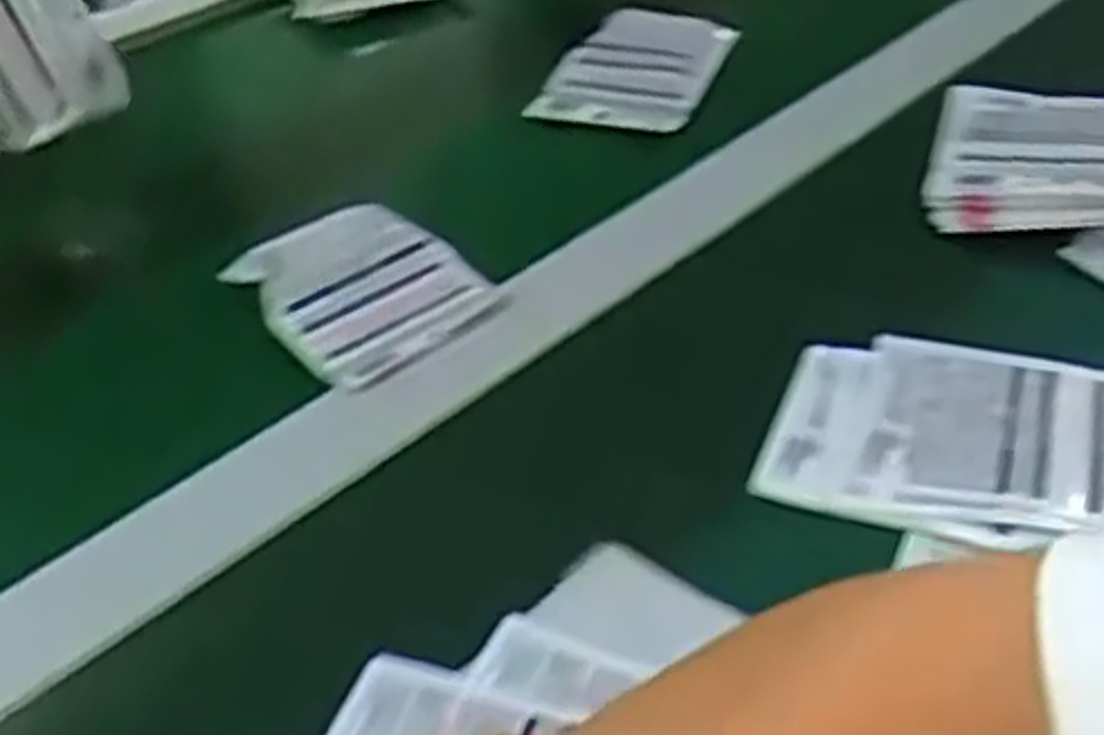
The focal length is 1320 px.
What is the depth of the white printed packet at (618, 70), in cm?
84.7
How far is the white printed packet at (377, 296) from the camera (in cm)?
64.9
